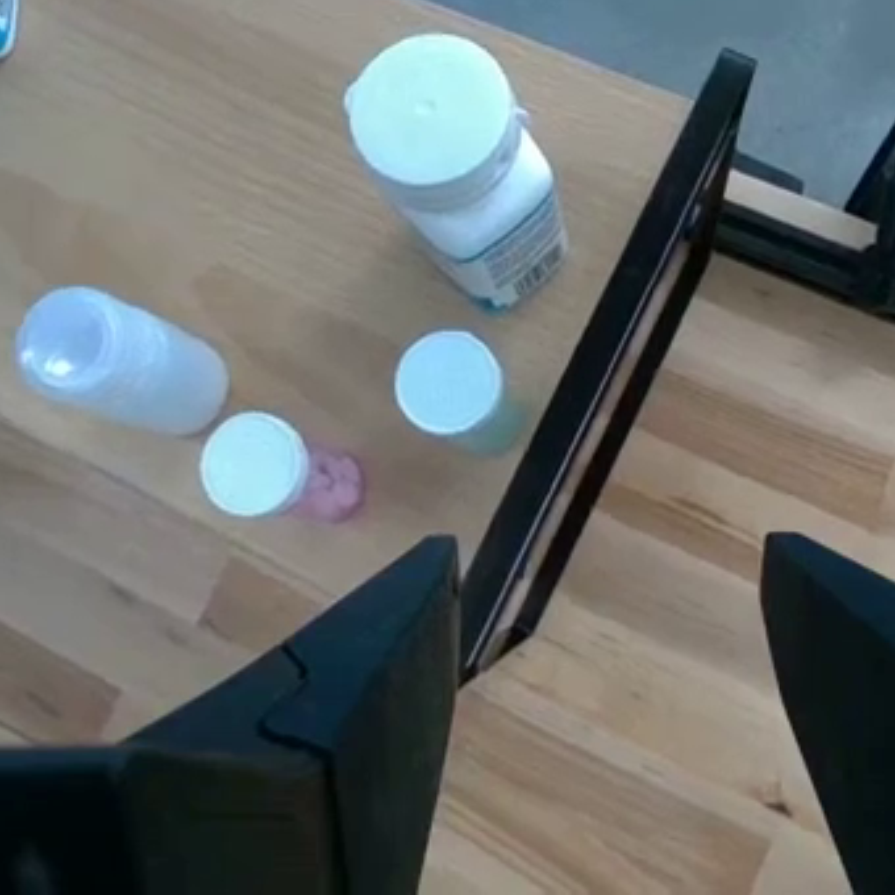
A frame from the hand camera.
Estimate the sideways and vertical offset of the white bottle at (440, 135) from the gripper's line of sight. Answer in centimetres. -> left 3.5 and up 4.9
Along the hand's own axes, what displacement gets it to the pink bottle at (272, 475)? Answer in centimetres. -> left 7.9, down 3.1 and forward 10.0
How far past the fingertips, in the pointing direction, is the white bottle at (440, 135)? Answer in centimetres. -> 11.5
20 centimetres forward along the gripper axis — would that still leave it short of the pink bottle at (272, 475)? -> No
